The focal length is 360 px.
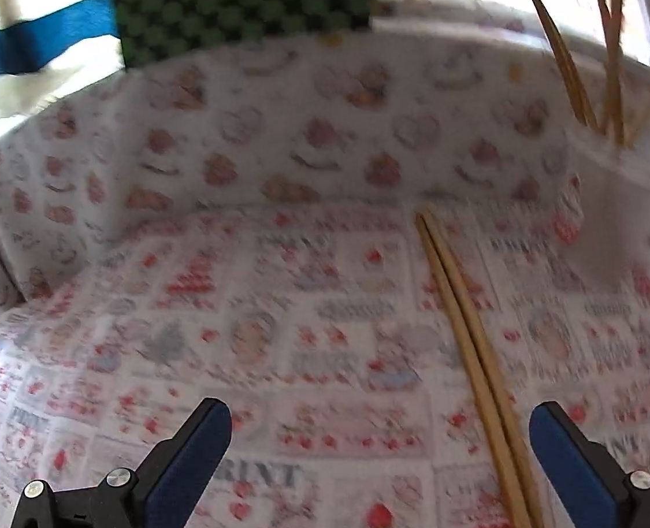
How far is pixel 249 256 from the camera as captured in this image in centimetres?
24.9

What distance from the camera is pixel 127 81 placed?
21.6 centimetres

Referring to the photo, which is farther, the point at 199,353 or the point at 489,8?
the point at 489,8

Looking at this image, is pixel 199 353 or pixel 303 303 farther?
pixel 303 303

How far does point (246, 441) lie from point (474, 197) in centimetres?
25.6

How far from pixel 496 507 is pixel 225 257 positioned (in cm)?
22.6

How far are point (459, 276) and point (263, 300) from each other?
122 millimetres

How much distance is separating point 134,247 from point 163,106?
119 millimetres

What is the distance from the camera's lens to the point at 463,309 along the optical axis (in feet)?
0.632

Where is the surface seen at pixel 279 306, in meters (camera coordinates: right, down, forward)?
(-0.027, 0.025, 0.210)

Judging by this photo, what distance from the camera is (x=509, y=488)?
11.1 cm

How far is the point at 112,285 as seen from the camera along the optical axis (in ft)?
0.827

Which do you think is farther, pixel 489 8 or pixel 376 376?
pixel 489 8

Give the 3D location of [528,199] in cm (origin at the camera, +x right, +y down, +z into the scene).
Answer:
(18.0, -6.2, 27.9)

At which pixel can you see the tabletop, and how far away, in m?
(264, 353), 0.184 m

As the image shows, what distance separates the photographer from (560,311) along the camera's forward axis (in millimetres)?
186

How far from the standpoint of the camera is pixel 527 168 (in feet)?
0.849

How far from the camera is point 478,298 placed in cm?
20.1
